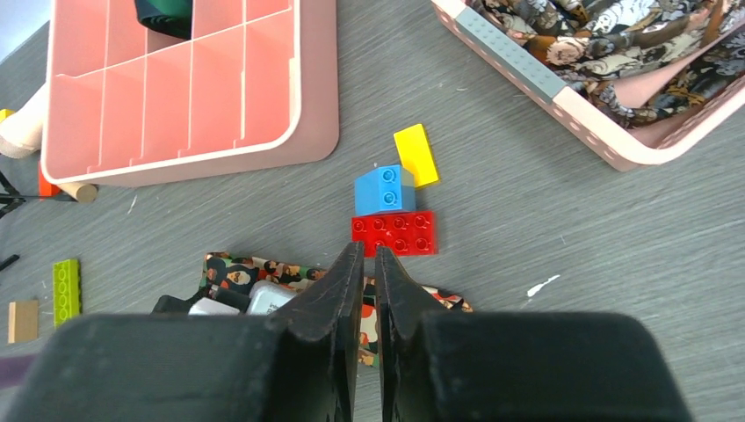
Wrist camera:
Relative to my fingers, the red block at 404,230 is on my right.
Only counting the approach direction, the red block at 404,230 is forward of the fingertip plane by 0.08 m.
